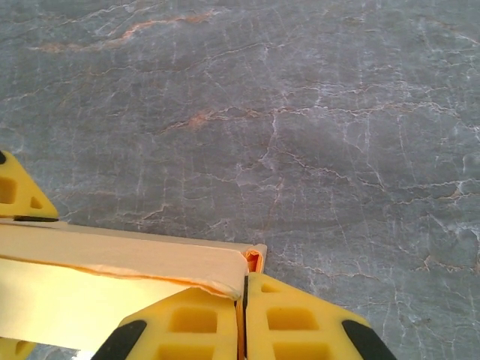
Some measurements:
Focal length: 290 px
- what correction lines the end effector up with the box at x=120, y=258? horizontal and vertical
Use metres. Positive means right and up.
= -0.041, 0.006
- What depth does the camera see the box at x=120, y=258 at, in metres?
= 0.097
